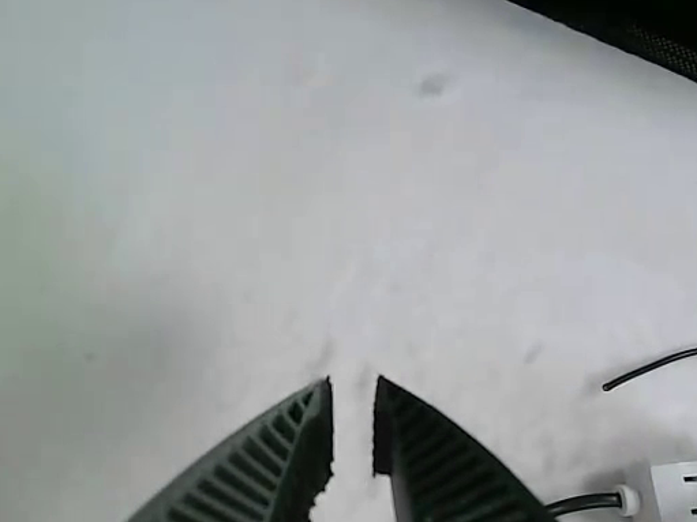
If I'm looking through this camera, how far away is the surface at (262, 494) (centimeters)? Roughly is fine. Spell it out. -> Nine centimetres
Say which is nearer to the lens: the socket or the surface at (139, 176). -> The socket
